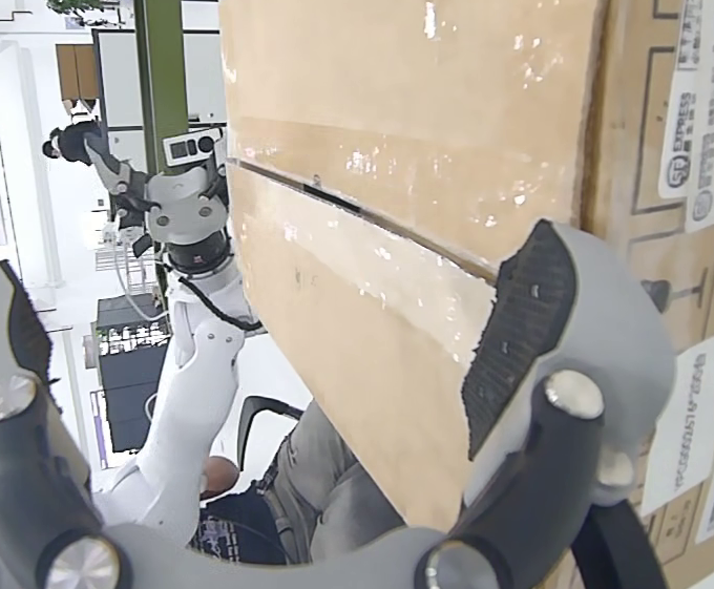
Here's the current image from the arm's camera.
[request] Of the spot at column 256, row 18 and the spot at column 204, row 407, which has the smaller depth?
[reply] spot at column 256, row 18
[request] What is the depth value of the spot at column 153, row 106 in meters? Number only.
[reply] 0.689
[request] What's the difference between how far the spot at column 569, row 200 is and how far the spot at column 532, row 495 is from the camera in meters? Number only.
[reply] 0.035
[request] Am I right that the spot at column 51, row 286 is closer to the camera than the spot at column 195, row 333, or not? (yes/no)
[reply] no
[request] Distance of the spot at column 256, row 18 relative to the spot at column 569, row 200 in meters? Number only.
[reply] 0.217
